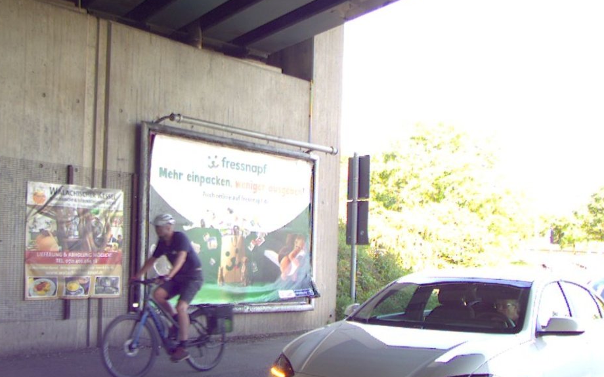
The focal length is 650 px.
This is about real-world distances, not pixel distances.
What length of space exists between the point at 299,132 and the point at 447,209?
136ft

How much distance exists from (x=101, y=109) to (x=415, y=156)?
177 ft

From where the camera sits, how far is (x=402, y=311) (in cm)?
566

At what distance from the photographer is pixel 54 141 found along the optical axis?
8.31m

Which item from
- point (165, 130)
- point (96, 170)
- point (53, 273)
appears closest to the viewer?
point (53, 273)

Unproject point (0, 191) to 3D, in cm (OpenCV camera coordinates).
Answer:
(-374, 1, 773)

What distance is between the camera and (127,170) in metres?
9.16

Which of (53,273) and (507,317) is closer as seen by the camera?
(507,317)

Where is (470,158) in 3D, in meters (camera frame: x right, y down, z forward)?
(13.90, -2.26, 58.10)

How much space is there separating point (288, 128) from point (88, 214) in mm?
4343

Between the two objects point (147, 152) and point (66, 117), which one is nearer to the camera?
point (66, 117)

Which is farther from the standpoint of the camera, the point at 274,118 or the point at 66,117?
the point at 274,118

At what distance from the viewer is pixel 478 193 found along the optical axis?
57392 millimetres

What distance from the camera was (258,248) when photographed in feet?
35.8

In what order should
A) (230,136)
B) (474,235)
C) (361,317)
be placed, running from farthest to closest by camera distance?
(474,235)
(230,136)
(361,317)

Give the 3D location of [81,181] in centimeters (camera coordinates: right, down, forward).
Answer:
(-299, -10, 859)

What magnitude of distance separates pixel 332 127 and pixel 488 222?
43.3 meters

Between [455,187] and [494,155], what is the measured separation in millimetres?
5464

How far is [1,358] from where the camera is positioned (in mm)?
7285

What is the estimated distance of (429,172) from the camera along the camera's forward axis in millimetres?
60215

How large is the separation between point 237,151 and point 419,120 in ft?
191

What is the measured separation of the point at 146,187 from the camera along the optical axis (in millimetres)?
9236

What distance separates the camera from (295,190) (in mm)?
11667
